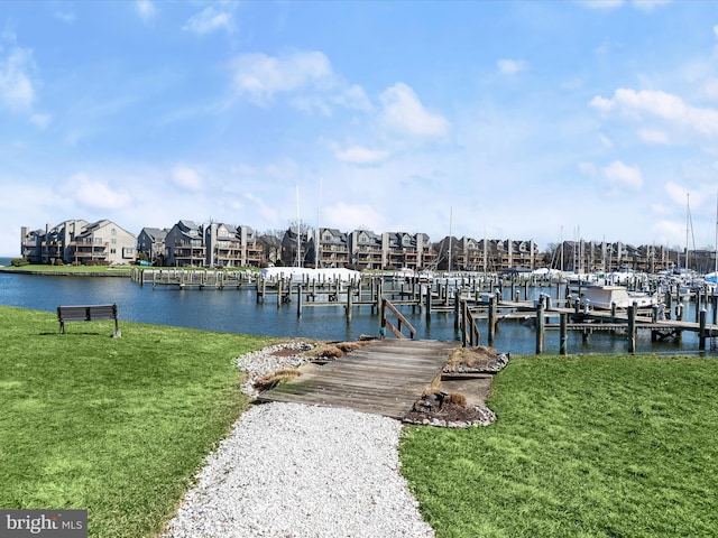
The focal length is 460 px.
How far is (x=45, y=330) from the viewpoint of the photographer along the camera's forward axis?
17906mm

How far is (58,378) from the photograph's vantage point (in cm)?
1159

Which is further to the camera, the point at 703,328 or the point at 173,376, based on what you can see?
the point at 703,328

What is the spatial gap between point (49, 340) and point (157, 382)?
661 cm

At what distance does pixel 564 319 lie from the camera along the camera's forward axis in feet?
66.7

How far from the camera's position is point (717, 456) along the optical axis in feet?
27.8

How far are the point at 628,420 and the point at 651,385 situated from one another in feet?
10.3

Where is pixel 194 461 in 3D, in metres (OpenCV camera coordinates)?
(-2.68, 3.14, 7.56)

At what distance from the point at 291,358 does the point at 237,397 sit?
4.52 m

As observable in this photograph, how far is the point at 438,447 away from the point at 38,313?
23207 mm

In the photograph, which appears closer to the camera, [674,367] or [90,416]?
[90,416]

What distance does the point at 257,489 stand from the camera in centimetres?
653

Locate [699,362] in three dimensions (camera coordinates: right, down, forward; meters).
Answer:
(11.01, 3.03, 14.99)

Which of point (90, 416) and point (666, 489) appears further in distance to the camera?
point (90, 416)

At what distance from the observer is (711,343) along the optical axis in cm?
2848

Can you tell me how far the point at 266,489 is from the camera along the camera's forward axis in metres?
6.54

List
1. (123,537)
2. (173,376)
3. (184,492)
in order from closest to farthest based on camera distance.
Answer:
(123,537), (184,492), (173,376)

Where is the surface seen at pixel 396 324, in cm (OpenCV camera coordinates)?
(332, 490, 4094)

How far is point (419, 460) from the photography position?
26.0 ft

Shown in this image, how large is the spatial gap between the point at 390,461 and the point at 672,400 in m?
8.14

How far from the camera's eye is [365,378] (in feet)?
41.2

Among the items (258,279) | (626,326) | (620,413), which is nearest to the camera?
(620,413)

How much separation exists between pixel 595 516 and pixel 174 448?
665 cm
